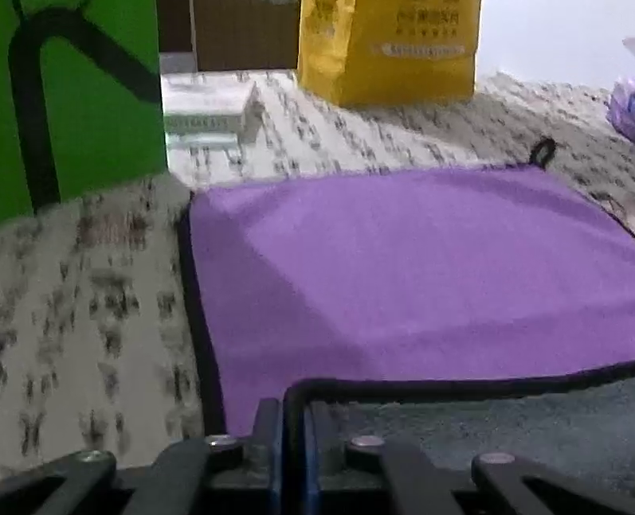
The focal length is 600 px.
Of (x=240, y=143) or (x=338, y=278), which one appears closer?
(x=338, y=278)

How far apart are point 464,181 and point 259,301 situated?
0.206 meters

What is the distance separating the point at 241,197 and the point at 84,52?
5.63 inches

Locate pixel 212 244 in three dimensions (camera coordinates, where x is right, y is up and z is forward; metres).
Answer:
(-0.058, 0.007, 0.325)

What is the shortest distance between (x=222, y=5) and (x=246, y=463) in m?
1.261

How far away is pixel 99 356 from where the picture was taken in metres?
0.244

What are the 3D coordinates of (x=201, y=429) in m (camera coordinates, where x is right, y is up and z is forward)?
(-0.043, -0.064, 0.213)

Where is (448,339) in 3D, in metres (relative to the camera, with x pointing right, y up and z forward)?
(0.059, -0.037, 0.262)

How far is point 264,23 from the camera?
1239 millimetres

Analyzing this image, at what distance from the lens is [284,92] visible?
0.646 metres

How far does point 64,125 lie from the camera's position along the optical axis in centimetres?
36.1

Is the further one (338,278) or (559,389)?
(338,278)

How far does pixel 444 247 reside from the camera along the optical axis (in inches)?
13.16

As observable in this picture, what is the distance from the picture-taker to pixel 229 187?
1.279ft

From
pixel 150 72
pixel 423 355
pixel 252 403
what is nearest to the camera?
pixel 252 403

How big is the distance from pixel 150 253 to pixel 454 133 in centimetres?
33.5

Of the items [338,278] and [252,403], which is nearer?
[252,403]

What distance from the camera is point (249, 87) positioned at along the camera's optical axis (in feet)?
1.873

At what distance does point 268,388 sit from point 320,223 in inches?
5.66

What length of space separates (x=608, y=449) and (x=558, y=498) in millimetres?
137

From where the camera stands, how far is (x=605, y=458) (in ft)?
0.613

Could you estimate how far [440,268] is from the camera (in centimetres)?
31.3

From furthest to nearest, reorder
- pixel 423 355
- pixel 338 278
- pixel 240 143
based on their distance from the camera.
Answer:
1. pixel 240 143
2. pixel 338 278
3. pixel 423 355
